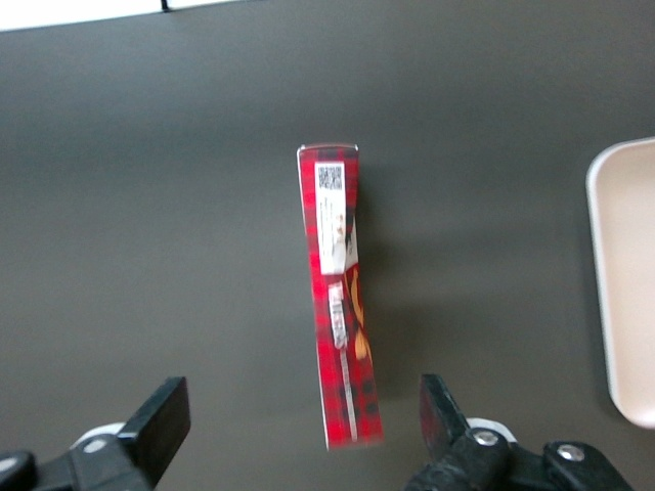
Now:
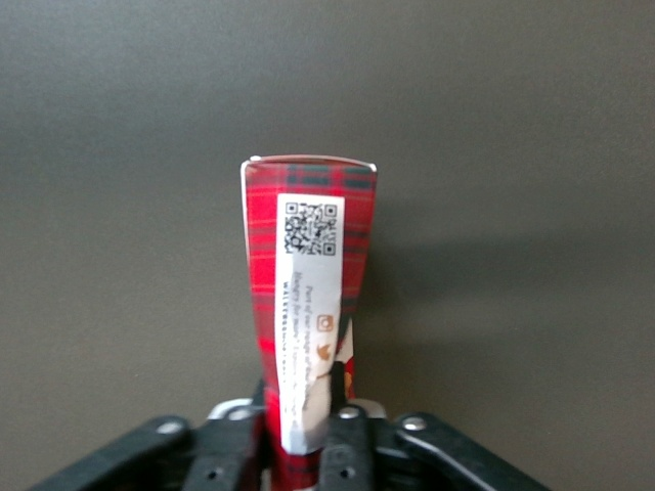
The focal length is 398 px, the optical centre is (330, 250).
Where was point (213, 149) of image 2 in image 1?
[266, 139]
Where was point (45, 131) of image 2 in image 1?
[164, 134]
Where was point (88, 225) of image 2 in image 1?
[193, 189]
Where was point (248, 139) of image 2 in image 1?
[287, 132]
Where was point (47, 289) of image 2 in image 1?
[171, 230]
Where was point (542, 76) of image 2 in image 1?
[464, 83]
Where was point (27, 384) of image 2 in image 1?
[163, 286]
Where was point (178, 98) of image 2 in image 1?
[243, 109]
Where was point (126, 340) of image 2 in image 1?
[220, 257]
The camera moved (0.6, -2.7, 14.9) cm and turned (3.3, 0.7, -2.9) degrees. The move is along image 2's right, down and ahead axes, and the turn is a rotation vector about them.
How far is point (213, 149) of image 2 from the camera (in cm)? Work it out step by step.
In image 1: (266, 139)
Lens distortion: small
With the camera's turn undone = (266, 139) rotated by (-3.3, -0.7, 2.9) degrees = (267, 160)
Disparity in x = 267 - 213 = 54 px
Pixels from centre = 267 - 330 = -63 px
Depth = (focal length × move right - pixels from centre × move ahead) / disparity = (398 × 0.6 - (-63) × 14.9) / 54 = (238.8 - (-938.7)) / 54 = 1177.5 / 54 = 21.8 cm
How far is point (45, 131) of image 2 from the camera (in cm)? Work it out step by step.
In image 1: (164, 134)
Lens distortion: small
With the camera's turn undone = (164, 134) rotated by (-3.3, -0.7, 2.9) degrees = (166, 150)
Disparity in x = 166 - 45 = 121 px
Pixels from centre = 166 - 330 = -164 px
Depth = (focal length × move right - pixels from centre × move ahead) / disparity = (398 × 0.6 - (-164) × 14.9) / 121 = (238.8 - (-2443.6)) / 121 = 2682.4 / 121 = 22.2 cm
